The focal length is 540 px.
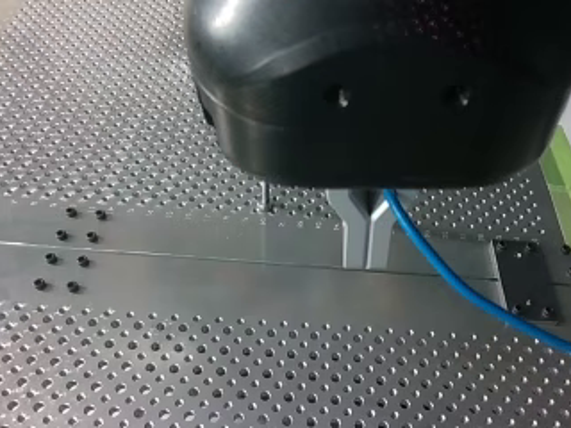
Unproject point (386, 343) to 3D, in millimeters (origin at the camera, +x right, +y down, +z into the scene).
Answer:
(93, 119, 491)

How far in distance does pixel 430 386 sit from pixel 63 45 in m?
0.663

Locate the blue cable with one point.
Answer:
[484,309]

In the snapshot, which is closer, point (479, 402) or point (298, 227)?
point (479, 402)

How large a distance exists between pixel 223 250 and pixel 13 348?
0.202m

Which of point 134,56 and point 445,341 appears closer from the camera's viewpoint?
point 445,341

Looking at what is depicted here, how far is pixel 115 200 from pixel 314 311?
0.251 metres

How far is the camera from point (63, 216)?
22.91 inches

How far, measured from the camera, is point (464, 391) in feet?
1.523

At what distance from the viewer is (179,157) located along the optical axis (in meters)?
0.647

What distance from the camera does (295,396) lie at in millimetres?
458

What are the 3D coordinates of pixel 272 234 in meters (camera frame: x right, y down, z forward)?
(-0.014, 0.022, 0.574)

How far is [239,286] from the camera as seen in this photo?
1.739 feet

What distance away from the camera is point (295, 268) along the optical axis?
54.6 cm

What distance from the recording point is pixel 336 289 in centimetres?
52.9

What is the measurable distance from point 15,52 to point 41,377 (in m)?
0.495

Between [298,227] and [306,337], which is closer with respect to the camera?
[306,337]

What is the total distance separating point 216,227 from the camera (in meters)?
0.578
